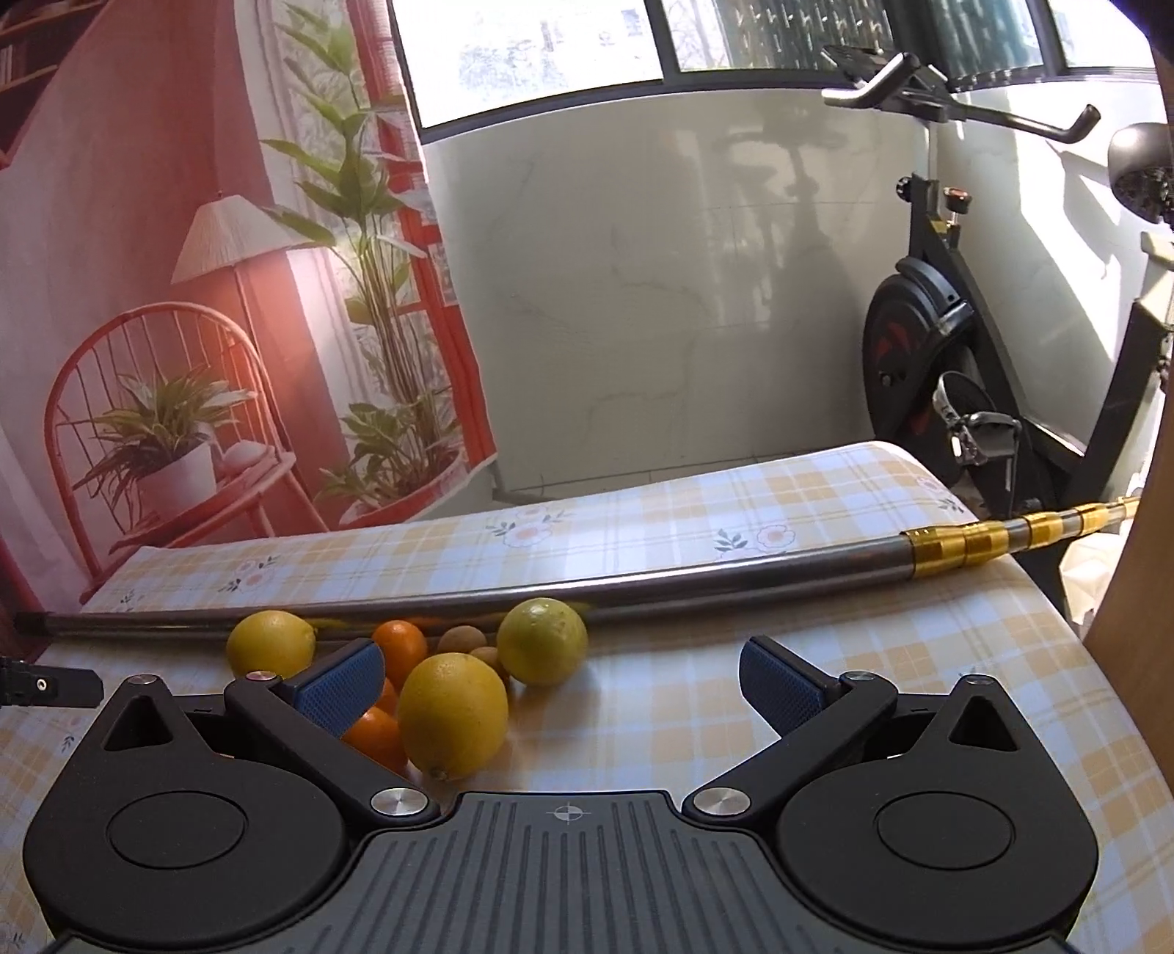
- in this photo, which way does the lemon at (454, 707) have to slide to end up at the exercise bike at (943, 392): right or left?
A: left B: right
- B
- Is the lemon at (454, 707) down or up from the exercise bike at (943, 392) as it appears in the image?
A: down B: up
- A
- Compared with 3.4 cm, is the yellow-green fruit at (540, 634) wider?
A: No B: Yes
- B
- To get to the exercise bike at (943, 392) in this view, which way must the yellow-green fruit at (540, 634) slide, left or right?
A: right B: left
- A
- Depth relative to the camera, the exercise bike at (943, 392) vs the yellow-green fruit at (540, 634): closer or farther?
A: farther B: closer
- A
